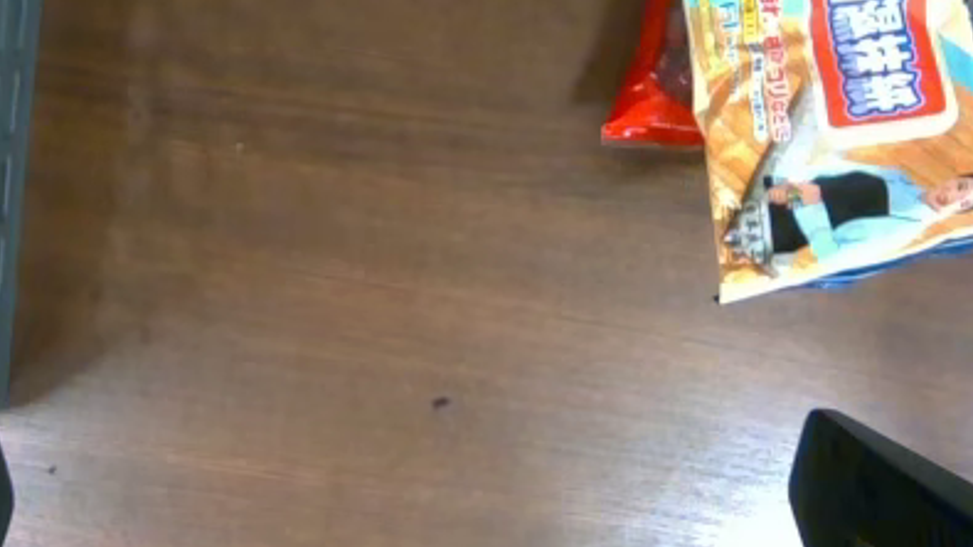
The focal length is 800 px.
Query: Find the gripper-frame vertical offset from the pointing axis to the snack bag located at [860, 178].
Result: down 6 cm
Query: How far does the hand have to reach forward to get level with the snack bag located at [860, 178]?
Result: approximately 21 cm
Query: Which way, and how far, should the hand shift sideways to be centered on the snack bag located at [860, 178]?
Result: right 18 cm
